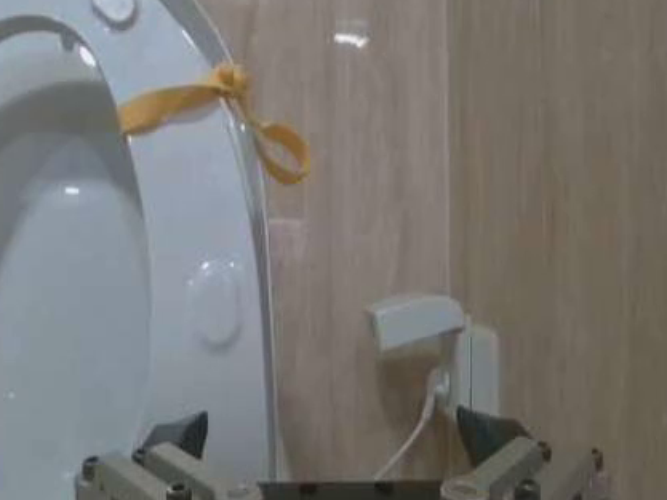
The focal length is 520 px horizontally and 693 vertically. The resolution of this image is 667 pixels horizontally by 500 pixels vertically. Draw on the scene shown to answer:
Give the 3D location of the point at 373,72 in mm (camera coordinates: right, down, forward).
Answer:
(56, -191, 752)

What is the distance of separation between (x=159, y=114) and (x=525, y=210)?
0.407 m

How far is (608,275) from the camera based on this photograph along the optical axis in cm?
46.1

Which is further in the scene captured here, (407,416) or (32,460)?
(407,416)

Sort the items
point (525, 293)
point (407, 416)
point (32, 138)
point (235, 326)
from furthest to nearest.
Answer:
1. point (407, 416)
2. point (525, 293)
3. point (32, 138)
4. point (235, 326)

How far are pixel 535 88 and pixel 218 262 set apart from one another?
39.2 cm

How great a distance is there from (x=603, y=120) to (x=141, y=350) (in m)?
0.438

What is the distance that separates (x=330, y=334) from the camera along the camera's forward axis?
696 mm

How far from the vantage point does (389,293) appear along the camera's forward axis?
723 millimetres

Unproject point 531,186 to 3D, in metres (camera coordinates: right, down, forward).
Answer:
(0.218, -0.053, 0.582)

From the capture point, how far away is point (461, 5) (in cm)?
76.0

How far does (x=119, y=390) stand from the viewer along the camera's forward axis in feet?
1.450

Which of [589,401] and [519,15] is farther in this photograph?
[519,15]

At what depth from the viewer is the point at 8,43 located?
45.9 centimetres

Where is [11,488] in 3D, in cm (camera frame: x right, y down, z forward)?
(-26.9, 14.9, 41.8)

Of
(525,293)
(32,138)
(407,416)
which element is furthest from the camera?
(407,416)

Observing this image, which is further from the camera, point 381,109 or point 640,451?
point 381,109

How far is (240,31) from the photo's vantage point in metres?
0.713

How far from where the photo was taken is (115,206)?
46.5cm

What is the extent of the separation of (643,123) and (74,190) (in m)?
0.487

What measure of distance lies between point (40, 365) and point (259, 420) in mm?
216

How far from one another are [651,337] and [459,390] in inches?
11.17

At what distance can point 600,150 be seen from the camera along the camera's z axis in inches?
18.78
